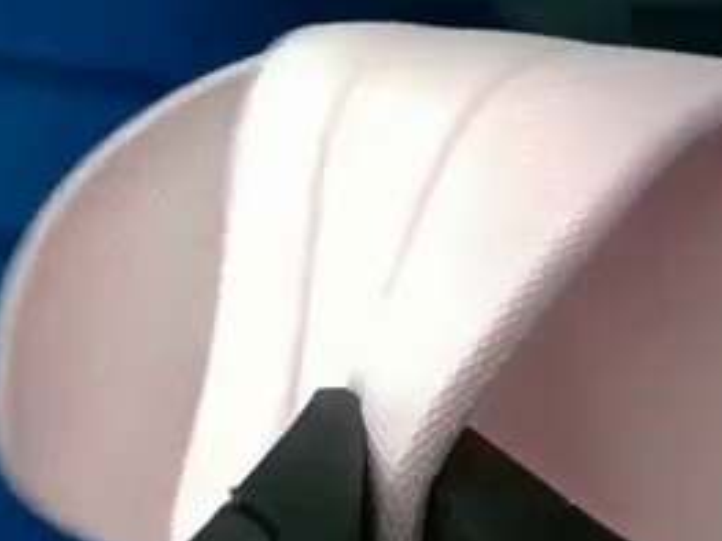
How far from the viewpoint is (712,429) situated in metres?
0.139

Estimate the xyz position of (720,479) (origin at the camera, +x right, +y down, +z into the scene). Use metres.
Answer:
(0.054, 0.032, 0.139)

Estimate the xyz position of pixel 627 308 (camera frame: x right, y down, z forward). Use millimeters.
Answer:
(39, 6, 134)

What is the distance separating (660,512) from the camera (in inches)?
5.46

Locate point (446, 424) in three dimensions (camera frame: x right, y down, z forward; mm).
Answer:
(8, 15, 86)

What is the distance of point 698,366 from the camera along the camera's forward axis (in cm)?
13.8

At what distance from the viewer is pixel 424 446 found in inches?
3.37

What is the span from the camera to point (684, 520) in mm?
139

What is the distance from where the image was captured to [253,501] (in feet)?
0.243

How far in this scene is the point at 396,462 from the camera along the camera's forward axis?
0.285ft

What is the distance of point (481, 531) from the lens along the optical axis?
2.77 inches

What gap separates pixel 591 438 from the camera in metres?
0.136
